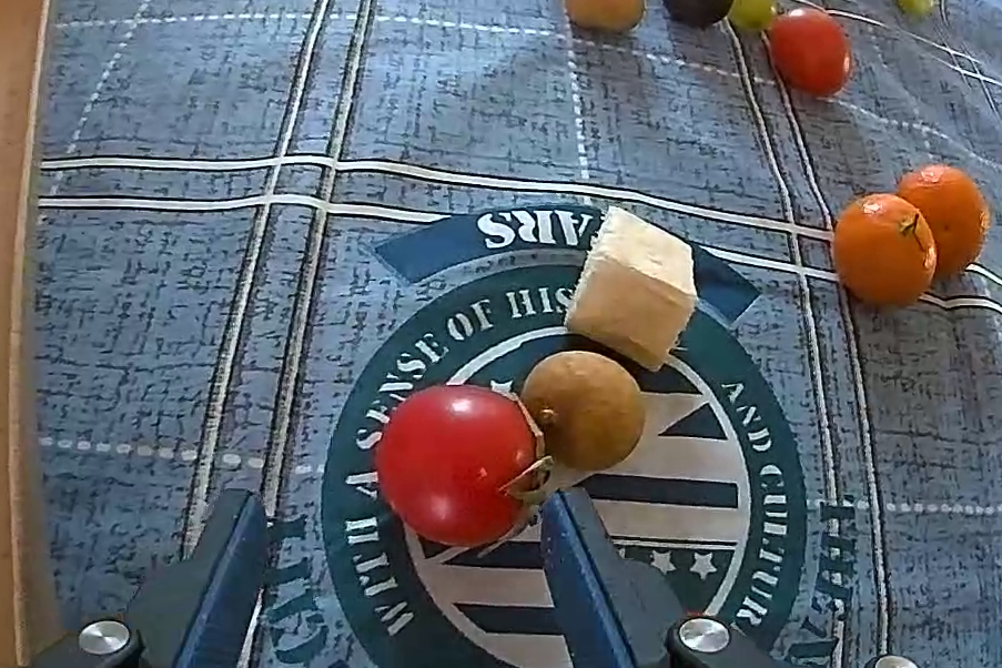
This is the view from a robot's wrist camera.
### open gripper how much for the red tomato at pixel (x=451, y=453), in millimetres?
about 28 mm

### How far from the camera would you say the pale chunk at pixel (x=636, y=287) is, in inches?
about 5.7 in

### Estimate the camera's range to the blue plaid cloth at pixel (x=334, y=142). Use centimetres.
about 19.2 cm

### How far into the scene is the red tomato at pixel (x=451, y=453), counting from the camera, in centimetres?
about 12.6 cm

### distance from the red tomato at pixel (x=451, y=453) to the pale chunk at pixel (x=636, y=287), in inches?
about 2.2 in

